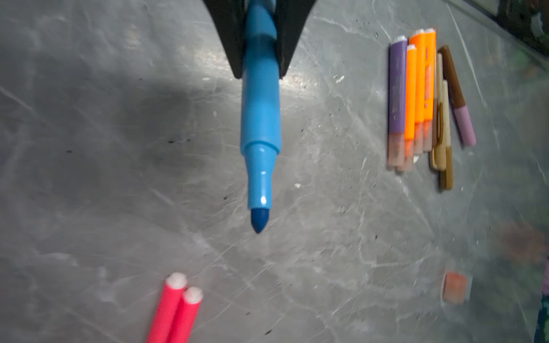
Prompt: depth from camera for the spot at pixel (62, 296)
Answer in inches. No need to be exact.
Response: 5

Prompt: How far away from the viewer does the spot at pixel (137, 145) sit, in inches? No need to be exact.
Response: 6

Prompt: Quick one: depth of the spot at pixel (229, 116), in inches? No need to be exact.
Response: 6

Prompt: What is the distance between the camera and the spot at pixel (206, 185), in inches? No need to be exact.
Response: 6

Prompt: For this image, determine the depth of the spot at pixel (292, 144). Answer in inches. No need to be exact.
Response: 7

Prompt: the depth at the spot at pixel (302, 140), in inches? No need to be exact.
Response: 7

